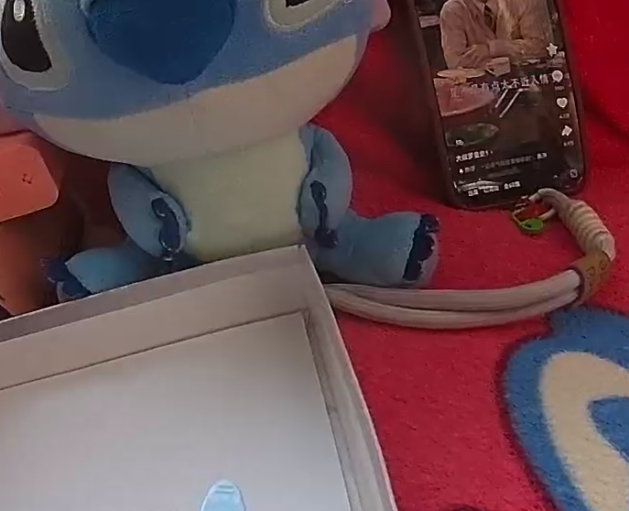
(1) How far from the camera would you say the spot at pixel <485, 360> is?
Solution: Roughly 246 millimetres from the viewpoint.
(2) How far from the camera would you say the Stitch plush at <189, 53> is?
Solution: Roughly 212 millimetres from the viewpoint.
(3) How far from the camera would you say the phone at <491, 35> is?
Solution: Roughly 310 millimetres from the viewpoint.
